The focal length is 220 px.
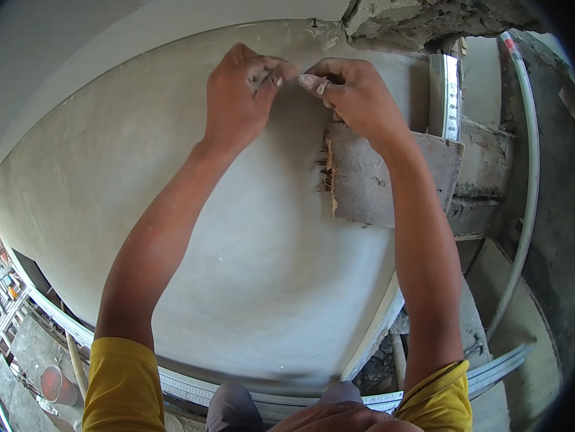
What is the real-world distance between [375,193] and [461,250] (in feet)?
5.273

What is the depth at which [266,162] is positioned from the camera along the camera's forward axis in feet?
1.020

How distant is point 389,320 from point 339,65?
0.496 m

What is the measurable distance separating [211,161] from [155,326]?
715mm

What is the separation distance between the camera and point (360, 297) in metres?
0.440

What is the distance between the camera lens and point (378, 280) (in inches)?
16.41

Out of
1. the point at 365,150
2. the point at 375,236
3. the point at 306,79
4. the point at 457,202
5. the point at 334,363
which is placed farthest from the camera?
the point at 457,202

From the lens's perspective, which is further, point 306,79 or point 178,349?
point 178,349

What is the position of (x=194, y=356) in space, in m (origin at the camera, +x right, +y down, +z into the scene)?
(-0.367, 0.581, 0.714)

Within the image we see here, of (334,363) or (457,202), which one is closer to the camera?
(334,363)

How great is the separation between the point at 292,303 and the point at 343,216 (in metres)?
0.248

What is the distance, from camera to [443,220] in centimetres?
19.4

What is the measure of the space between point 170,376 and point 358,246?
0.954 m

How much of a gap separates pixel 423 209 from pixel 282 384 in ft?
3.388

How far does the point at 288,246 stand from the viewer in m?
0.382

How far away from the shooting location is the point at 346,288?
0.427m

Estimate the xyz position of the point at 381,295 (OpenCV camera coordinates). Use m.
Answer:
(0.213, 0.173, 0.439)

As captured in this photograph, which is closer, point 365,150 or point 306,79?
point 306,79

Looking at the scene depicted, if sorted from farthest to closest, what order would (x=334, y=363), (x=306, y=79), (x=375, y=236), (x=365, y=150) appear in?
(x=334, y=363), (x=375, y=236), (x=365, y=150), (x=306, y=79)

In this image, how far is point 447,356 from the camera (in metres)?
0.161

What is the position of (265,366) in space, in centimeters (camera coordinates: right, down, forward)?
(-7.2, 57.0, 69.4)

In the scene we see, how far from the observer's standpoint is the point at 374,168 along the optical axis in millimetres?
278

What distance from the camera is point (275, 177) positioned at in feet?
1.055
